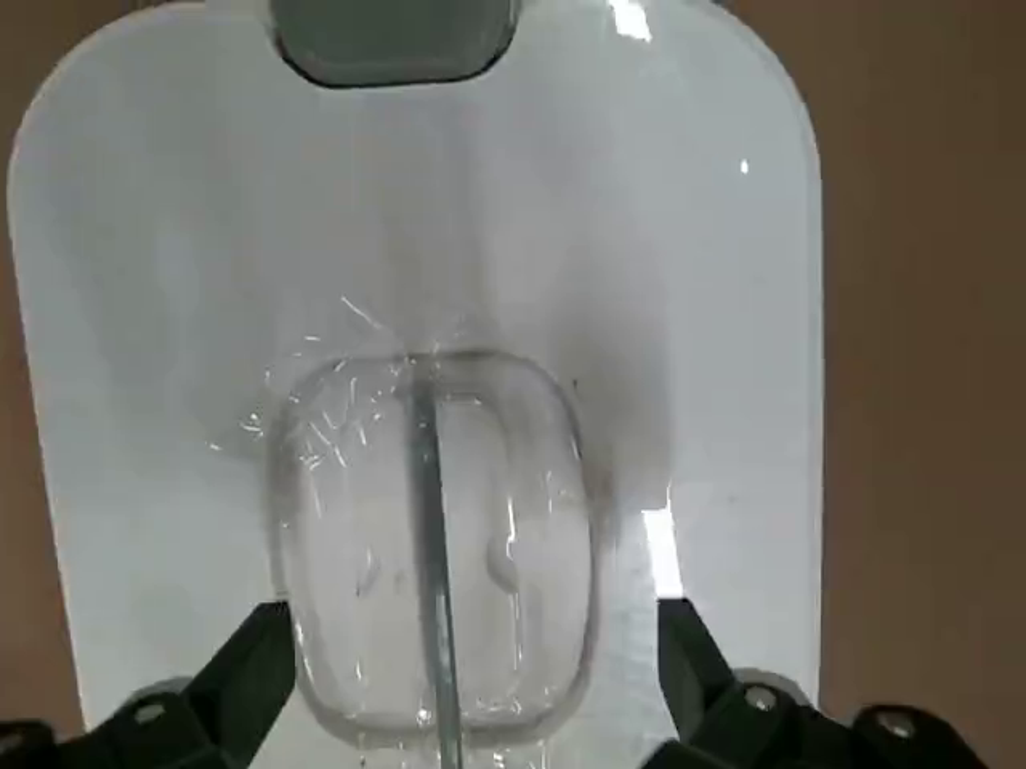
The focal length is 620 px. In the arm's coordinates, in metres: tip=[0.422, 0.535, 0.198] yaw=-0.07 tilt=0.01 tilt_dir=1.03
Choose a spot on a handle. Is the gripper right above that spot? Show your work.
Handle: at (428, 553)
Going straight down, the gripper lands at: (485, 568)
Gap right in the image ~ -0.016 m
Gap up in the image ~ 0.005 m
Image right, in the arm's axes = (cos(yaw), sin(yaw)) = (cos(-0.07), sin(-0.07)) = (0.998, -0.070)
Image up, in the arm's axes = (-sin(yaw), cos(yaw)) = (0.070, 0.998)
Move = gap right * image right + gap up * image up = -0.016 * (0.998, -0.070) + 0.005 * (0.070, 0.998) = (-0.016, 0.006) m
Goal = tip + move = (0.422, 0.535) + (-0.016, 0.006) = (0.406, 0.541) m
Distance to move = sqrt((-0.016)**2 + 0.006**2) = 0.017 m
Lined up (within 0.02 m)? 0.017 < 0.02, so yes
